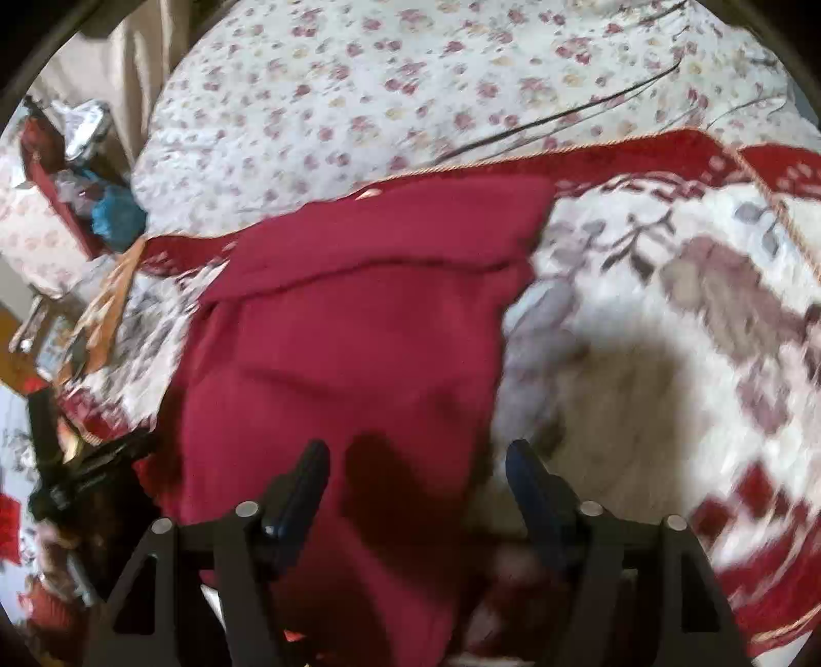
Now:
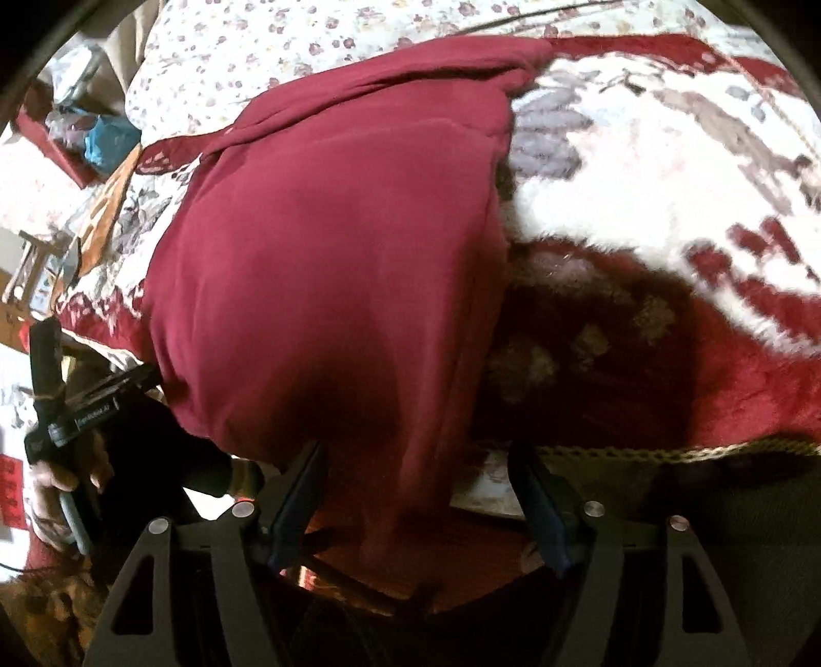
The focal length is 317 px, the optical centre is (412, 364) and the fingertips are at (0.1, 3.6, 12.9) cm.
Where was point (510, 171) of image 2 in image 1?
[491, 445]
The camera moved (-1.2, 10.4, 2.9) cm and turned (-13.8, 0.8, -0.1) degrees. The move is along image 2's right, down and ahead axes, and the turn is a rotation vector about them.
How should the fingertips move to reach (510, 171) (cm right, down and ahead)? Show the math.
In image 1: (491, 445)
Lens distortion: too large to triangulate
Depth by eye ≈ 13.8 cm
Right of the camera ≈ 5.2 cm
Down from the camera ≈ -10.1 cm
Offset = (right, down, depth) - fingertips = (5.2, -10.1, 13.8) - (0.1, 3.6, 12.9) = (5.1, -13.7, 0.9) cm
Is that point where the fingertips would close? no
